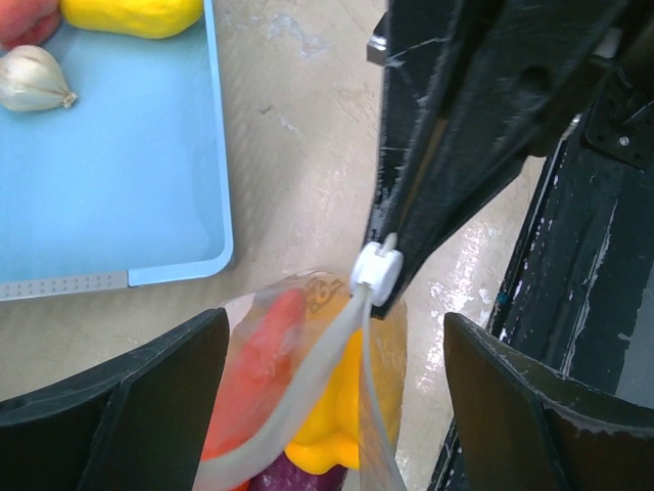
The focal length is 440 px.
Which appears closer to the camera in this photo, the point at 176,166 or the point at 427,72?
the point at 427,72

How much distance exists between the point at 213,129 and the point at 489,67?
32.4 cm

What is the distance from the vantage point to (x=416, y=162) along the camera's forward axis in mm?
113

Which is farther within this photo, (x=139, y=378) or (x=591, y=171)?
(x=591, y=171)

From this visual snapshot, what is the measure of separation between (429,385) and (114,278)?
0.817 feet

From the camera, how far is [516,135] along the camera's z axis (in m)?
0.104

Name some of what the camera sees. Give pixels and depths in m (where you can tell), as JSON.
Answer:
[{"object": "zipper", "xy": [329, 353]}, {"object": "basket", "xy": [101, 175], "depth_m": 0.374}]

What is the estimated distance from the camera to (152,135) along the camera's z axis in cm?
38.3

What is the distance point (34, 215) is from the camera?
364mm

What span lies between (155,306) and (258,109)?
0.189 meters

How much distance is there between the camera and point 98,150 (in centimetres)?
37.8

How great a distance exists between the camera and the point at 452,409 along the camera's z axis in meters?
0.358

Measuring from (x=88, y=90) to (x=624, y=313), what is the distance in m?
0.506

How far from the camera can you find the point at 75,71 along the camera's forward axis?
1.276ft

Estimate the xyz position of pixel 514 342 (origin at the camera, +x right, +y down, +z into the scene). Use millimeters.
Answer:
(161, 83, 367)

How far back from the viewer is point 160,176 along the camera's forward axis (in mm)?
377

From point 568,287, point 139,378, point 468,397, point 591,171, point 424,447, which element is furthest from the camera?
point 591,171

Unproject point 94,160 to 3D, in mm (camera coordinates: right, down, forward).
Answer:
(-191, -70, 376)
